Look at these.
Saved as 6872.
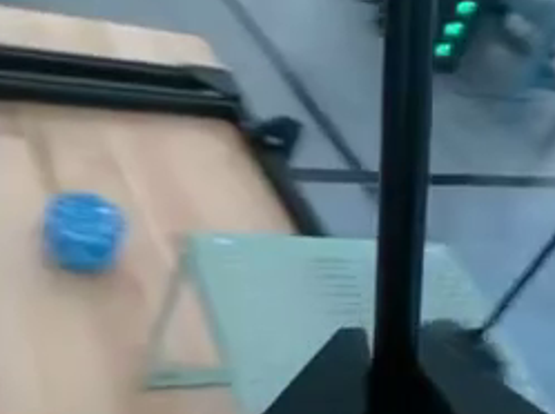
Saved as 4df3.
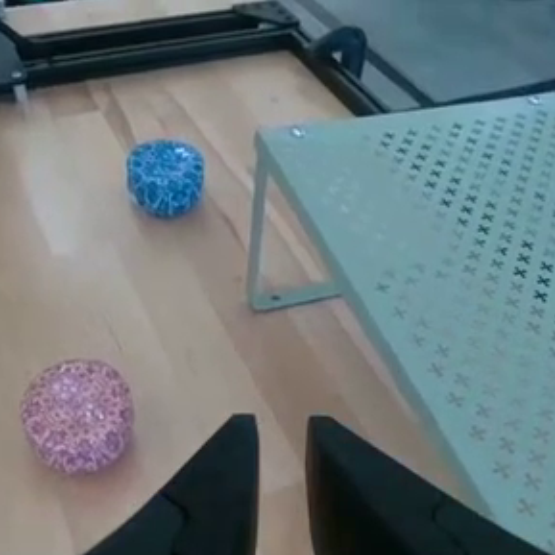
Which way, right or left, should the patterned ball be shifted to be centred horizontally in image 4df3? Right
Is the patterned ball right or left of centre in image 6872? Left
